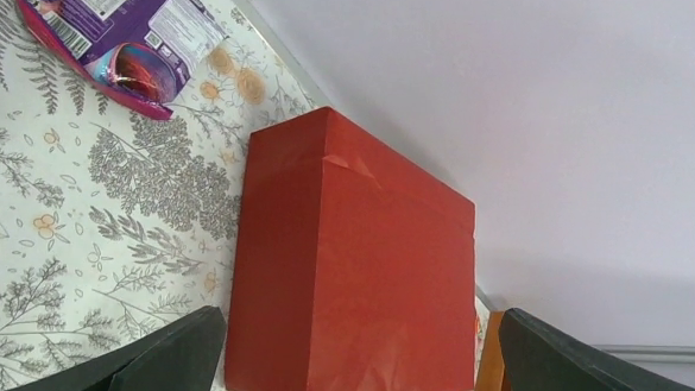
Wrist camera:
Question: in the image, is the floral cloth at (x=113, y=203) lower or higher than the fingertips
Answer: In the image, the floral cloth at (x=113, y=203) appears higher than the fingertips.

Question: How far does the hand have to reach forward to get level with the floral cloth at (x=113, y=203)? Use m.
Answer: Measured along the approach axis, the fingertips are short of the floral cloth at (x=113, y=203) by 0.193 m.

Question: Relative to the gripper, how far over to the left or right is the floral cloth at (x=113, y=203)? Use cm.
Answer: The lateral shift required before the jaws line up with the floral cloth at (x=113, y=203) is 20.7 cm left.

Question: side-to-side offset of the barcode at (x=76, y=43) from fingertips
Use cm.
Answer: For the fingers to line up with the barcode at (x=76, y=43), the hand should shift 21.7 cm left.

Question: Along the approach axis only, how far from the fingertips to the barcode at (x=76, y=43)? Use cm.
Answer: The along-axis distance from the fingertips to the barcode at (x=76, y=43) works out to 26.1 cm.

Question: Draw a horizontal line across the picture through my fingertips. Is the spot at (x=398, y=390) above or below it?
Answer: In the picture, the spot at (x=398, y=390) is below the fingertips.

